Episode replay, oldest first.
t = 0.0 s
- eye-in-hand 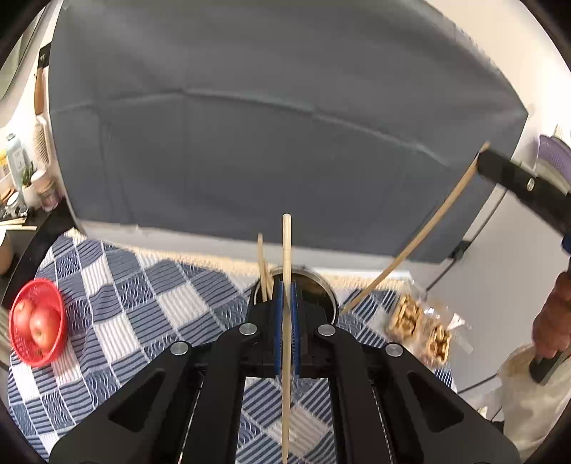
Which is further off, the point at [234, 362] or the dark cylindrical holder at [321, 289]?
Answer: The dark cylindrical holder at [321, 289].
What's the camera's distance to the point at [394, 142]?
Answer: 348 mm.
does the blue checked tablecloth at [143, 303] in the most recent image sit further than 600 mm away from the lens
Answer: Nope.
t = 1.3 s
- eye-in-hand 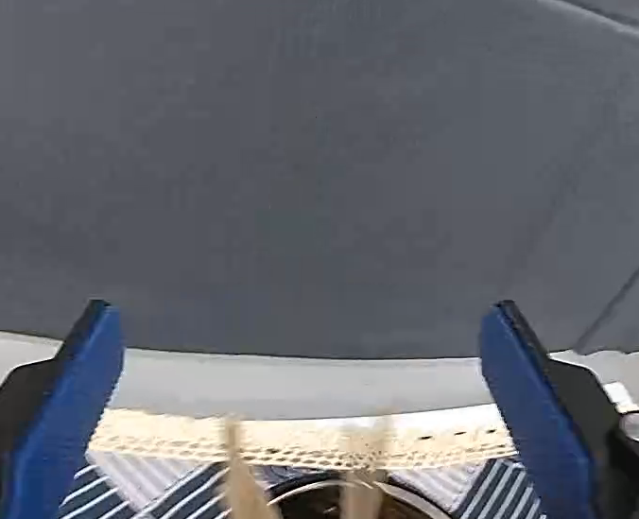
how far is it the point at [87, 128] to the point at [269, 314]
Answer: 188 mm.
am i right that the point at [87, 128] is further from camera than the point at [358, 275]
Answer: Nope.
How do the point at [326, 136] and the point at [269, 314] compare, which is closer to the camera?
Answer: The point at [326, 136].
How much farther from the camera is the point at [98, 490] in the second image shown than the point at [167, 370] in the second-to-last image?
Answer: 276 mm.
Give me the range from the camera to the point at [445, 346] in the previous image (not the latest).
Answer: 359 mm.
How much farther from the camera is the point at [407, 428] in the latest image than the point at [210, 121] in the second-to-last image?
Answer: 139 mm.
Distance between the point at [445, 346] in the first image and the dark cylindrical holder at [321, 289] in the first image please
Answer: 390 mm.
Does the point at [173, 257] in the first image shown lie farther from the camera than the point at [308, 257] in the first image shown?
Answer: Nope.
